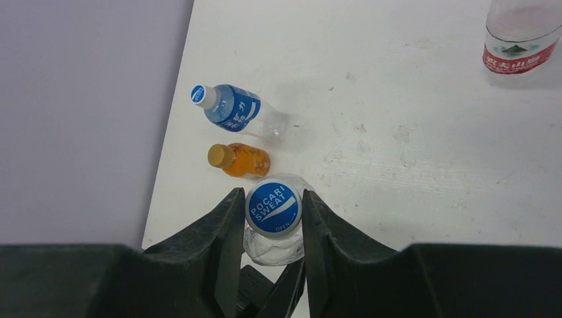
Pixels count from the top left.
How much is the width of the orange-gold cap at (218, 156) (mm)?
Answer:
46 mm.
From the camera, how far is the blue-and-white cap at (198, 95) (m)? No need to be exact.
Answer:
0.39 m.
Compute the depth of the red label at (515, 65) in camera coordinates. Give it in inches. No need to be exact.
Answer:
13 in.
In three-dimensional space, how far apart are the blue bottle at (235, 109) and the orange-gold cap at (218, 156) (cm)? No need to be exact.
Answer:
9 cm.
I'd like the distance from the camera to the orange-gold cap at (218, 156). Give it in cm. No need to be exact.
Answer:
48 cm.
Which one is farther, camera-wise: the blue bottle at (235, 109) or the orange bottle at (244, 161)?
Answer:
The orange bottle.
